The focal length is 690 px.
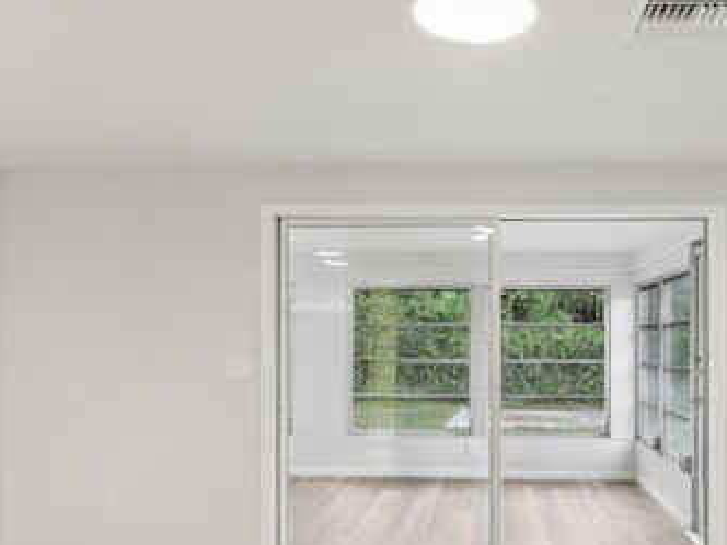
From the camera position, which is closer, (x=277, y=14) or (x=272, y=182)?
(x=277, y=14)

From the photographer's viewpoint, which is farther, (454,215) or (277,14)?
(454,215)

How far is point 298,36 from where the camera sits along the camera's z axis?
7.53 ft

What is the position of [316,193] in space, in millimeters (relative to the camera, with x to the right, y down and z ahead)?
(-237, -435, 4043)

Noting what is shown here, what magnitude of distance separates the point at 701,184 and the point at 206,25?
8.77ft

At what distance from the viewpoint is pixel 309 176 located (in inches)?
160

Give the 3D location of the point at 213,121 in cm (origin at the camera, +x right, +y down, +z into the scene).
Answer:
(-63, -65, 327)

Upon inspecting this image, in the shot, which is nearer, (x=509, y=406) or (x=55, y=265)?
(x=55, y=265)

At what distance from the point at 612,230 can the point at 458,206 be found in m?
2.07

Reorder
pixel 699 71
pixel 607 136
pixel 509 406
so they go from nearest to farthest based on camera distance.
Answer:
pixel 699 71 < pixel 607 136 < pixel 509 406

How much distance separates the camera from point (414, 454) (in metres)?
4.06

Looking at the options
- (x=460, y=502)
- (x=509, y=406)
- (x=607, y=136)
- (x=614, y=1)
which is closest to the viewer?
(x=614, y=1)

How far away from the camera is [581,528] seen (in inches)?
185

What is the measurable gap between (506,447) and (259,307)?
342cm

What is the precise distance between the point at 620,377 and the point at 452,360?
3243 millimetres

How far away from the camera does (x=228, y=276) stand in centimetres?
411

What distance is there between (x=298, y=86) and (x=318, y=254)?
1.56 m

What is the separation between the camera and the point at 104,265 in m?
4.27

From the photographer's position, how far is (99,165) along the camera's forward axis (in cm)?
422

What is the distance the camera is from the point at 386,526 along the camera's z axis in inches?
162

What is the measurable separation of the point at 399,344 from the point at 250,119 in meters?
1.57

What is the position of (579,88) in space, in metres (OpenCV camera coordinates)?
(0.82, -0.70, 2.58)

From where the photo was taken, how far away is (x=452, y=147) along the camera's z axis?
348cm
